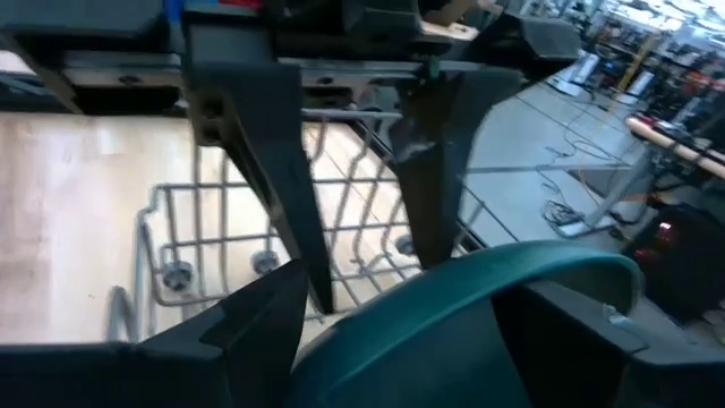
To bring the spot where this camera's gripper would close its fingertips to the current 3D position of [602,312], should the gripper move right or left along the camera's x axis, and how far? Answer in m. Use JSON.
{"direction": "right", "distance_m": 0.036}

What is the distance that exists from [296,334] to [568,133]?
467.5cm

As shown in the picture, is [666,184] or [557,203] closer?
[666,184]

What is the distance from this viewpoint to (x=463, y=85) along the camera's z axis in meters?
0.130

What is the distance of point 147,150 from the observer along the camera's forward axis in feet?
1.535

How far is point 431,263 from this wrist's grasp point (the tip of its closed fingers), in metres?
0.039

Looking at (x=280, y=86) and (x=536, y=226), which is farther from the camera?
(x=536, y=226)

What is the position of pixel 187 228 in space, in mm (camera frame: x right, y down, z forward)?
(-189, 25, 388)

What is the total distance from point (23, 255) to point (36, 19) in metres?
0.328

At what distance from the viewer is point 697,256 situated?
187.4cm

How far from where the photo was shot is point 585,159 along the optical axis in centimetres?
358.4

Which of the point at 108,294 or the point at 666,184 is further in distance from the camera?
the point at 666,184

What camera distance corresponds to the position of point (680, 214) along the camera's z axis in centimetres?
193.5

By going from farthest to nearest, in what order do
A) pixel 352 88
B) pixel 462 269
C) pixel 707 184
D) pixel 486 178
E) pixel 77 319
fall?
pixel 486 178, pixel 707 184, pixel 77 319, pixel 352 88, pixel 462 269

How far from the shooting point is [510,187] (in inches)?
104.25

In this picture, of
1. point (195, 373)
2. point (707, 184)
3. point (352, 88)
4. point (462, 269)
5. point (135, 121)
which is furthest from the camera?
point (707, 184)

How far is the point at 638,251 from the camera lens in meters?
2.093

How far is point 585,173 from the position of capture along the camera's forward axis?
3.293m

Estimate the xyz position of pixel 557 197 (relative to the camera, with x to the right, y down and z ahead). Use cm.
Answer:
(145.4, -5.6, 274.5)

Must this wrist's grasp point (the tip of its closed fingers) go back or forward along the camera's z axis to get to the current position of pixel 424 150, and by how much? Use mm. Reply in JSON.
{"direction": "forward", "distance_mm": 38}

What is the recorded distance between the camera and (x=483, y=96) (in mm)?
135

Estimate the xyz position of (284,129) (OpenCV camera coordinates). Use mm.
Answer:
(-24, -22, 109)

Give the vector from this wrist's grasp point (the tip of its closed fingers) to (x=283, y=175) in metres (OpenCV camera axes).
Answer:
(-0.036, -0.028, 0.004)

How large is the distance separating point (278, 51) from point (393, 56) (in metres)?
0.042

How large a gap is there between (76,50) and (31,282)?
0.302 meters

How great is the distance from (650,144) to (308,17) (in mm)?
2427

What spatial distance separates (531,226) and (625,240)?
748 mm
